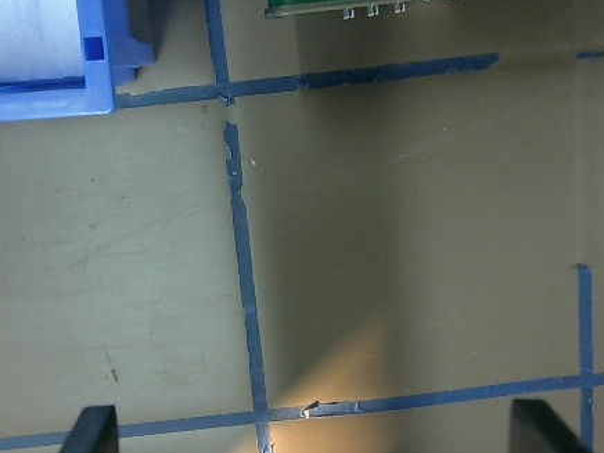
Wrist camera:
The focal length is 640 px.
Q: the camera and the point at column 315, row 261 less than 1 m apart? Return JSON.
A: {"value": true}
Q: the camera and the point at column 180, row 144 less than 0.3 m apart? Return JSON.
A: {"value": false}
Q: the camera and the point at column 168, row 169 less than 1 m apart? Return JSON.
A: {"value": true}
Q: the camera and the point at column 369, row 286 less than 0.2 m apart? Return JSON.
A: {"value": false}
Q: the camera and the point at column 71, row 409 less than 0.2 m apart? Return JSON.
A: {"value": false}
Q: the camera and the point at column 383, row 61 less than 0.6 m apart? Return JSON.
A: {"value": true}
